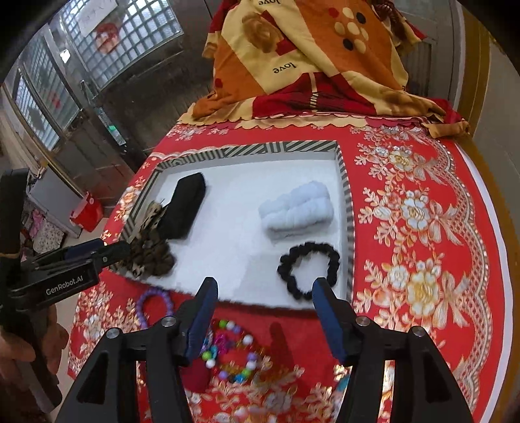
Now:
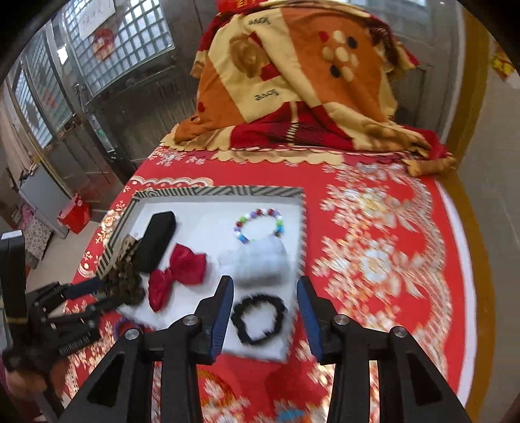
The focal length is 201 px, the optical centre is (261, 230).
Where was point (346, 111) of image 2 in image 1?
[364, 78]
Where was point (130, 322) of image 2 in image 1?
[157, 293]
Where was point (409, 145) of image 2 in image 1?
[426, 111]
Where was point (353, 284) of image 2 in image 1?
[398, 231]
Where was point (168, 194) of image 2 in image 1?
[195, 159]
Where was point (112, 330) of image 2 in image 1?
[135, 308]
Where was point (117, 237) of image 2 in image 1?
[140, 208]
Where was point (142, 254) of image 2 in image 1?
[170, 220]
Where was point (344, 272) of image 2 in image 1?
[388, 219]
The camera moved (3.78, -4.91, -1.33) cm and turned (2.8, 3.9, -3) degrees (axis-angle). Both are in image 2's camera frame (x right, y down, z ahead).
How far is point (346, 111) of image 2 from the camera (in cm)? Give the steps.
Same point in image 1: (364, 78)
Lens distortion: too large to triangulate
Depth by eye ~ 34.2 cm
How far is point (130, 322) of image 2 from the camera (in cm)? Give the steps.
Same point in image 1: (157, 293)
Lens distortion: too large to triangulate
Depth by eye ~ 23.7 cm
